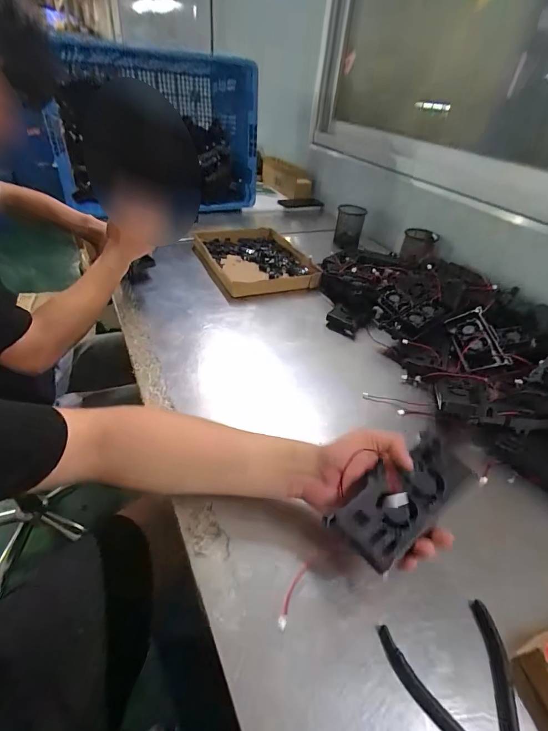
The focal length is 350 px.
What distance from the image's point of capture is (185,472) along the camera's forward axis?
1.230ft

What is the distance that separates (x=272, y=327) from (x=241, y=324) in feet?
0.20

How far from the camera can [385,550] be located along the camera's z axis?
309 millimetres

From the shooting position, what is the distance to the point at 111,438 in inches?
14.63

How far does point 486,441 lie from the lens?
1.641 ft

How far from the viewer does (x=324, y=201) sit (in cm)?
139.9

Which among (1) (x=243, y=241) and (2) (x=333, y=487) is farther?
(1) (x=243, y=241)

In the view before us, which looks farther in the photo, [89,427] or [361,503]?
[89,427]

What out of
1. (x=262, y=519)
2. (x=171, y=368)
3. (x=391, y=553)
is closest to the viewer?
(x=391, y=553)

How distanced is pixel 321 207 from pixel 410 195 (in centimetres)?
42.6

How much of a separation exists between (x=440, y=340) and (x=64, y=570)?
0.69 meters

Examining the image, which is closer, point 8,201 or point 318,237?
point 8,201

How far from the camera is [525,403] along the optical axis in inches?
20.40

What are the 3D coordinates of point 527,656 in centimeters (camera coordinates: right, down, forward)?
(22.0, 25.3, 30.4)

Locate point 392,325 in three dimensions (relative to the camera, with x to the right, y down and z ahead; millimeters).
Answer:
(228, -77, 674)

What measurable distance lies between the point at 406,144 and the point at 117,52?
925 mm

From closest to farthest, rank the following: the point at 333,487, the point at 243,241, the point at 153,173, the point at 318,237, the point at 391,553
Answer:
the point at 391,553, the point at 333,487, the point at 243,241, the point at 318,237, the point at 153,173

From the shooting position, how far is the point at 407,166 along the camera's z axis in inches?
40.30

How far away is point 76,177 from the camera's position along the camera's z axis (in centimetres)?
102.5

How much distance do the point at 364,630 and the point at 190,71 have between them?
1617mm

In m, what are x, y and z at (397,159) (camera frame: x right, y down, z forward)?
(0.361, -0.599, 1.020)

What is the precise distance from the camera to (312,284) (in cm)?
82.1

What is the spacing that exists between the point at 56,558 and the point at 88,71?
149.3 centimetres
